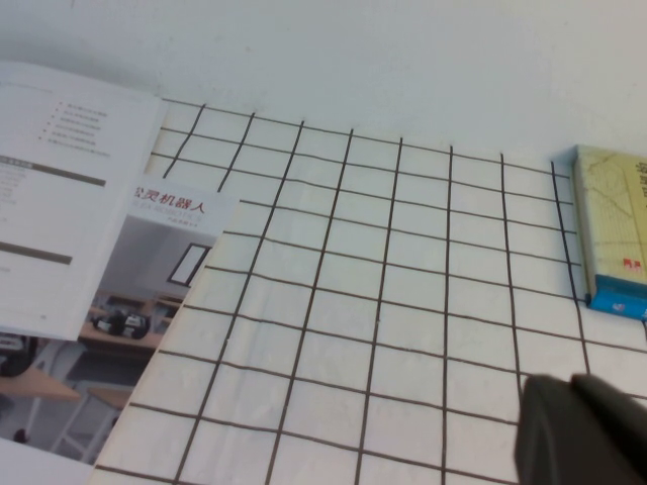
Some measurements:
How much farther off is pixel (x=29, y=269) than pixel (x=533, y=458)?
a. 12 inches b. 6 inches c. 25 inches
a.
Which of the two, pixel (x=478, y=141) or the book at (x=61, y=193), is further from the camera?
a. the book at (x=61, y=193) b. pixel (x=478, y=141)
b.
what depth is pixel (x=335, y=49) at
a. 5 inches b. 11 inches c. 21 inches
c.
